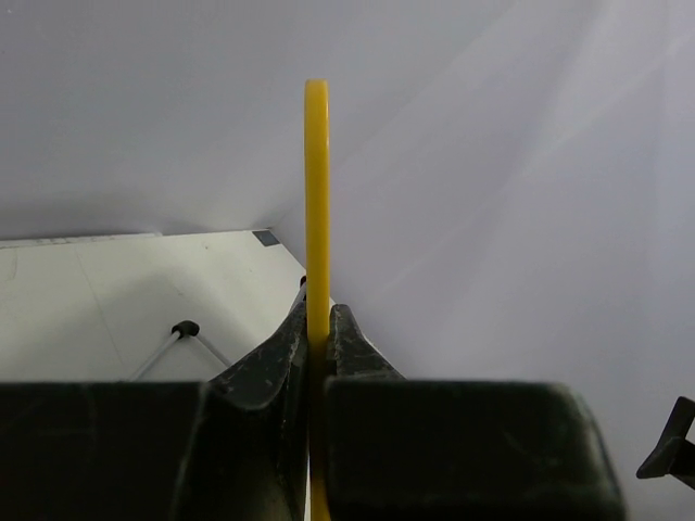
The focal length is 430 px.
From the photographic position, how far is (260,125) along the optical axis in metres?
0.431

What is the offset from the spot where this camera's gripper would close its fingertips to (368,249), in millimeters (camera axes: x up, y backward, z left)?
(48, -706, -64)

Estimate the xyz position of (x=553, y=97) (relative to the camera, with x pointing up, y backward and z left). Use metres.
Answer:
(0.306, -0.770, -0.390)

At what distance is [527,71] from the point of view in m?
0.769

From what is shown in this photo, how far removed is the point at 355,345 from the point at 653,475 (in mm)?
613

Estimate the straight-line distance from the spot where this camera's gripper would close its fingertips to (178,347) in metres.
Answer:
0.211

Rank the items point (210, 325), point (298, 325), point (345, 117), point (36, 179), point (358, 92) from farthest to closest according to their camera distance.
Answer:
point (345, 117) → point (358, 92) → point (210, 325) → point (36, 179) → point (298, 325)

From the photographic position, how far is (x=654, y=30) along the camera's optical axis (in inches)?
28.83

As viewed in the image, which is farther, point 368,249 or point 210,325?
point 368,249

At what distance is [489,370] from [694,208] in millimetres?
473

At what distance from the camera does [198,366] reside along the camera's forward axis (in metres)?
0.323

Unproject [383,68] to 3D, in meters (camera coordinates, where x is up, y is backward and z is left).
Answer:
(0.262, -0.568, -0.060)

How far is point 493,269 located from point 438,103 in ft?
1.105

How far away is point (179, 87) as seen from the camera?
0.291 metres

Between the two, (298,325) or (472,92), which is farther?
(472,92)

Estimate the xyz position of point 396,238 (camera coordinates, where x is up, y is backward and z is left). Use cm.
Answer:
(5.2, -84.7, -11.4)

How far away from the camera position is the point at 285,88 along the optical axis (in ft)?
1.342

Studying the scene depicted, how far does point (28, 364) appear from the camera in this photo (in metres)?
0.211

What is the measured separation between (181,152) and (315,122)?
28.9 centimetres

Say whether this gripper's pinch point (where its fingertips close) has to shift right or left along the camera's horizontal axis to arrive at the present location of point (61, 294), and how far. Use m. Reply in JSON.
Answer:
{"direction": "left", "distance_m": 0.168}

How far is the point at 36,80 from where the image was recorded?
21.0 centimetres

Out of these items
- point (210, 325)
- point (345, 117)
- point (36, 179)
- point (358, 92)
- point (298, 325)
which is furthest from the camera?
point (345, 117)

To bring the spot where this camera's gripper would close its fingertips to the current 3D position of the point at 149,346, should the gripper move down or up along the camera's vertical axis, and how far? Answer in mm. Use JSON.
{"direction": "down", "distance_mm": 40}

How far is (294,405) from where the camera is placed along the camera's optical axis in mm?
84

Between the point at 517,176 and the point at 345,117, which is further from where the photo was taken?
the point at 517,176

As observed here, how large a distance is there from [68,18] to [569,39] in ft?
2.691

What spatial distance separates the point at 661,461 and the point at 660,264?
1.343ft
